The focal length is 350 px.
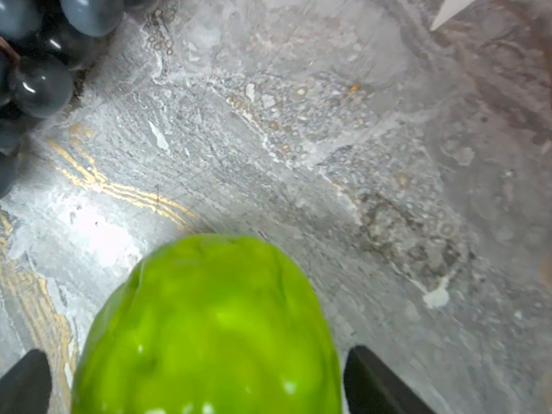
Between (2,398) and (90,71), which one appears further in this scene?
(90,71)

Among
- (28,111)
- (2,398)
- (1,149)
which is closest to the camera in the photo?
(2,398)

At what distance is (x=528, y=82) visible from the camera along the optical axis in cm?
13.3

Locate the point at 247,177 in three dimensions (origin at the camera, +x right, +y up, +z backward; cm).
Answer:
(-1.2, 1.1, -12.9)

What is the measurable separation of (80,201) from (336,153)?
100mm

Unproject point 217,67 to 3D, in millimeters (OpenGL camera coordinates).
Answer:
(-22, 49, -124)

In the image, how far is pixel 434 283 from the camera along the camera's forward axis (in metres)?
0.14

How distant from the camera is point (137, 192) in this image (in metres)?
0.13

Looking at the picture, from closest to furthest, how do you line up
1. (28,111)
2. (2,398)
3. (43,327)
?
(2,398) → (28,111) → (43,327)

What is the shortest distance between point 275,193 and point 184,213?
35 millimetres

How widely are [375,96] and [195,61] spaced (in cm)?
6.6

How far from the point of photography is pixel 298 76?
12.7cm

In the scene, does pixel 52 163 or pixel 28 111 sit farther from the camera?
pixel 52 163

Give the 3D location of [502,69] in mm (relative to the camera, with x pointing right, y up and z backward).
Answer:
(72, 44, -132)

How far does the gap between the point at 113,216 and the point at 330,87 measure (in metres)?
0.09

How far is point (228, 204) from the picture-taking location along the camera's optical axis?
0.427 feet

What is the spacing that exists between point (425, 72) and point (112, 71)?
113mm

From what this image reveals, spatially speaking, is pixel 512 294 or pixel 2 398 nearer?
pixel 2 398

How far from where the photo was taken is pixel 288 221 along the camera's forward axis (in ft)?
0.43

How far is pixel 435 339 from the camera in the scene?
5.52 inches

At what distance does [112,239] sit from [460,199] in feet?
0.41

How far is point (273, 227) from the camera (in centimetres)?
13.2

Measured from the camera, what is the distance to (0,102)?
0.291ft
